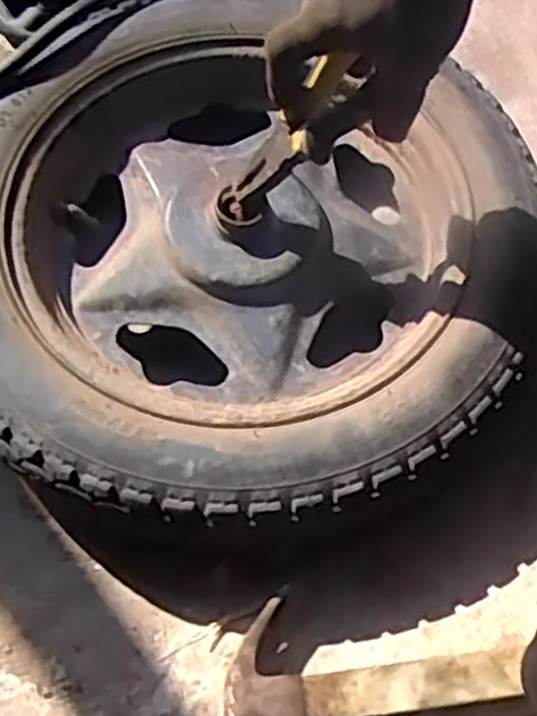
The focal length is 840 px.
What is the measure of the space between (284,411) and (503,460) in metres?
0.171

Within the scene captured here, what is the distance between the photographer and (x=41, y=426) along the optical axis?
50.6 cm

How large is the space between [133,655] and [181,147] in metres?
0.367

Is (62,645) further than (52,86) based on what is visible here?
No

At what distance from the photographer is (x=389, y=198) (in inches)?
26.19

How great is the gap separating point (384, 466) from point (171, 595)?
16.3 cm

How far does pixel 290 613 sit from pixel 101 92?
1.324 feet

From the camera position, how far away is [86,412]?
51.0cm

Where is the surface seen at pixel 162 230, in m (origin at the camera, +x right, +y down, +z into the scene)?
(-0.076, -0.092, 0.604)

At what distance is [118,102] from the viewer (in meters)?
0.642

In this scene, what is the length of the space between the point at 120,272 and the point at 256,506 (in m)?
0.202

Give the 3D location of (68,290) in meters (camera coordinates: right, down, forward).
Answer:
(-0.139, -0.048, 0.590)

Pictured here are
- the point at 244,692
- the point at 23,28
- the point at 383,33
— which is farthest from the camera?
the point at 23,28

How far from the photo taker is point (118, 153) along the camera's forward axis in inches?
25.28

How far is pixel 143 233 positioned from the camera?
1.994 feet

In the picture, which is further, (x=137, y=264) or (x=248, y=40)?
(x=248, y=40)

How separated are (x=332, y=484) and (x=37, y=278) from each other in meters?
0.245

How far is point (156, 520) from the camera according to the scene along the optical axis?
0.498 m

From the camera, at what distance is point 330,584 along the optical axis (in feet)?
1.773

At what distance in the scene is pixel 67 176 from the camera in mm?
618

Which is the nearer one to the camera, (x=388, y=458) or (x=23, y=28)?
(x=388, y=458)

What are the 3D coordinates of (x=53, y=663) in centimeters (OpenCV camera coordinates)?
(-13.1, 18.7, 53.3)

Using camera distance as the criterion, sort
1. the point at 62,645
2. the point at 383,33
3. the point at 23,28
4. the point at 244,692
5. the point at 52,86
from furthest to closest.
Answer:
the point at 23,28 → the point at 52,86 → the point at 62,645 → the point at 244,692 → the point at 383,33
